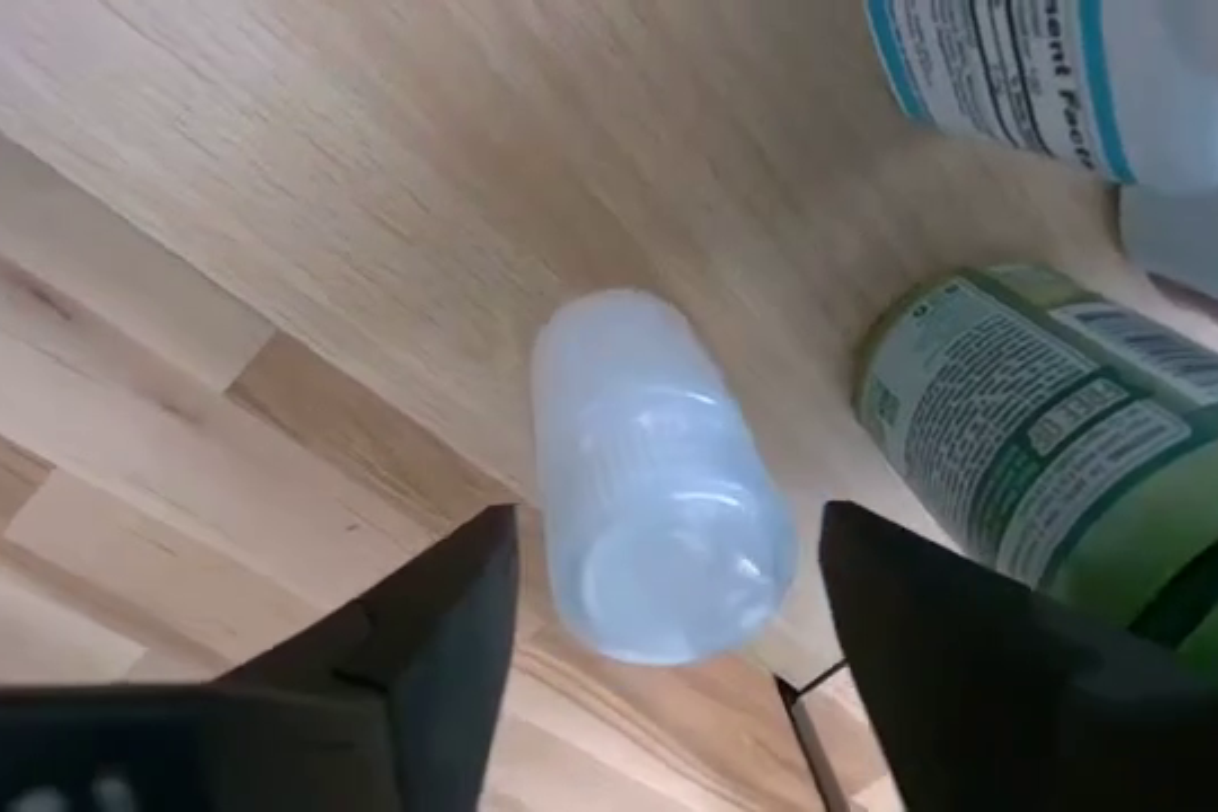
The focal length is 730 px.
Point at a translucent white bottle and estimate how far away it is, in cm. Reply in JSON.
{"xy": [652, 488], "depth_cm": 9.3}
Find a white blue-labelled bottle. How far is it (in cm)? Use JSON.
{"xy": [1049, 82], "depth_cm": 8.1}
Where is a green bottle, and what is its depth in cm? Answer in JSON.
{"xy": [1070, 452], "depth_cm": 9.9}
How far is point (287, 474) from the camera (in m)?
0.192
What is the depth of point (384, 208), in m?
0.119
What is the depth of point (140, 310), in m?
0.166
